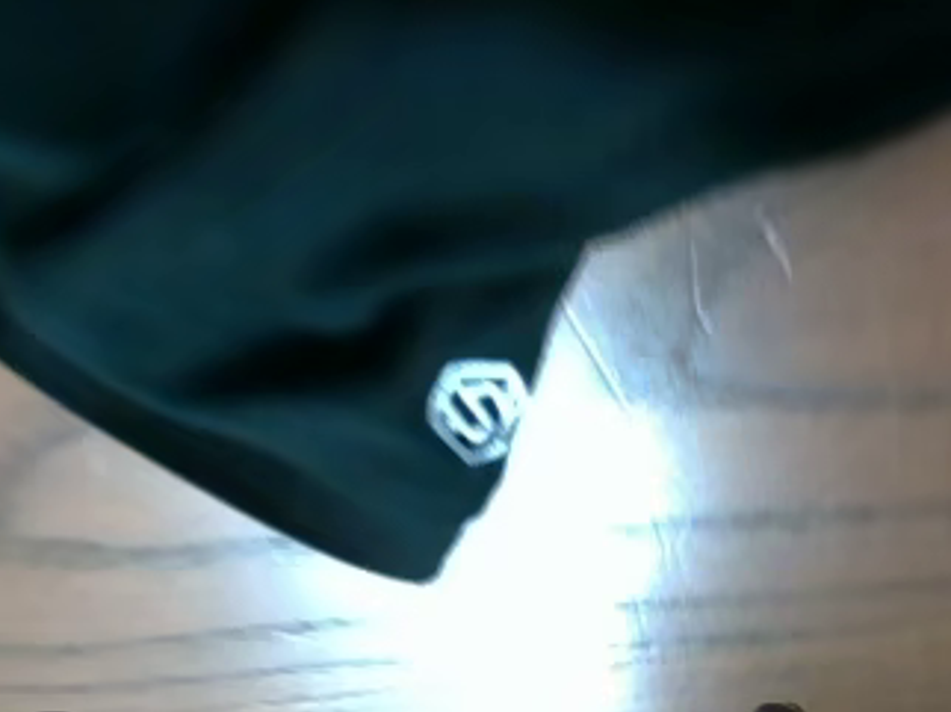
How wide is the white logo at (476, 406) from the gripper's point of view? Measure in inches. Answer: 0.6
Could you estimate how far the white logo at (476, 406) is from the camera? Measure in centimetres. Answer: 15.7
